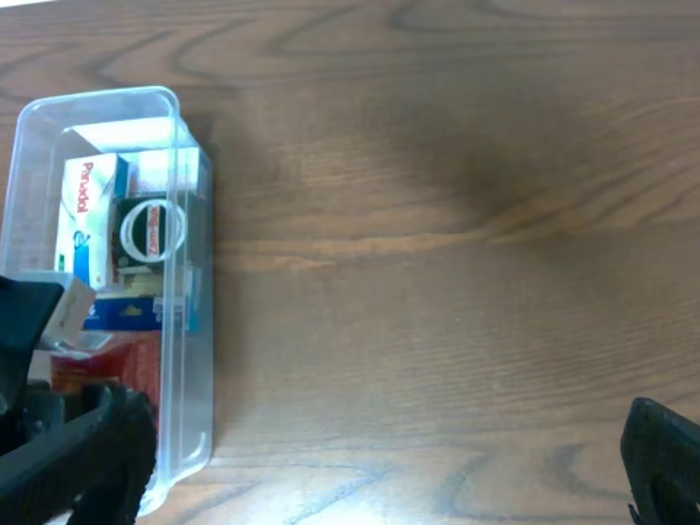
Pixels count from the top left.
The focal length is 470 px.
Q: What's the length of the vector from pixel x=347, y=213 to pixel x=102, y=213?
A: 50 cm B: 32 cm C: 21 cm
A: C: 21 cm
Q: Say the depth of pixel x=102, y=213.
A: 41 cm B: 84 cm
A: A: 41 cm
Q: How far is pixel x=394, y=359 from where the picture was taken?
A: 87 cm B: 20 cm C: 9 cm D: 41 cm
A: D: 41 cm
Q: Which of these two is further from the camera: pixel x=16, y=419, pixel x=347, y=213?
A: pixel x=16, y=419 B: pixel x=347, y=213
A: B: pixel x=347, y=213
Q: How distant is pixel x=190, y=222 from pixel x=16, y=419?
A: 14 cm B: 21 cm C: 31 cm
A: B: 21 cm
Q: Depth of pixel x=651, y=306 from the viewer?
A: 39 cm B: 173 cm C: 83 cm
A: A: 39 cm
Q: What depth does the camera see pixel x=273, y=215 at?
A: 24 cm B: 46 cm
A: B: 46 cm
